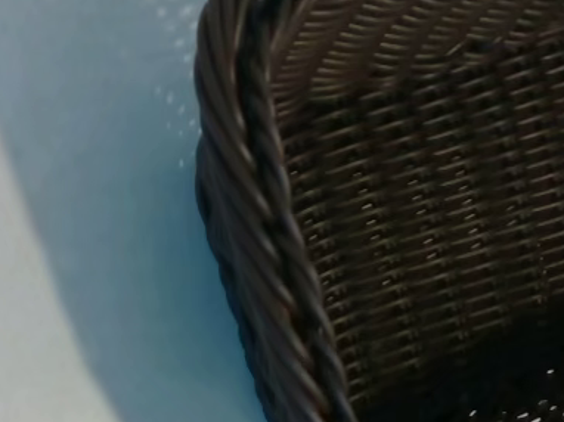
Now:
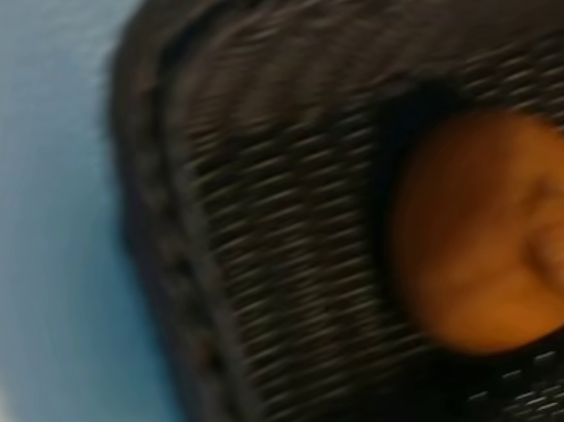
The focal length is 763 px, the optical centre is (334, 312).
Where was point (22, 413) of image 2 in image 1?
[104, 373]
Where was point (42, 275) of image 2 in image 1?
[125, 237]
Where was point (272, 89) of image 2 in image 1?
[354, 54]
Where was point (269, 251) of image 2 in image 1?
[344, 221]
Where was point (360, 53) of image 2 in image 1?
[442, 20]
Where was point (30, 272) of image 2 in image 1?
[114, 234]
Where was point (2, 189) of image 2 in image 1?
[90, 152]
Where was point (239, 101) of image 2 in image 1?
[322, 66]
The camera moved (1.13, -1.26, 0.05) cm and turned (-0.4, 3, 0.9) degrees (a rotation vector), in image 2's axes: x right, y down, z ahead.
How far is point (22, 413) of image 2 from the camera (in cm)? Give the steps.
In image 1: (104, 373)
Lens distortion: small
Without the rotation = (104, 373) rotated by (0.4, -3, -0.9) degrees = (61, 373)
Disparity in y = 373 − 413 = -40 px
Pixels from centre = 373 − 312 = 61 px
Depth = (focal length × move down − pixels from centre × move ahead) / disparity = (763 × (-1.26) − 61 × 0.05) / (-40) = (-961.38 − 3.05) / (-40) = -964.43 / (-40) = 24.1 cm
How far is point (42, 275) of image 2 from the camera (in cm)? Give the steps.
In image 1: (125, 237)
Lens distortion: small
Without the rotation = (125, 237) rotated by (0.4, -3, -0.9) degrees = (80, 234)
Disparity in y = 234 − 275 = -41 px
Pixels from centre = 234 − 312 = -78 px
Depth = (focal length × move down − pixels from centre × move ahead) / disparity = (763 × (-1.26) − (-78) × 0.05) / (-41) = (-961.38 − (-3.9)) / (-41) = -957.48 / (-41) = 23.4 cm
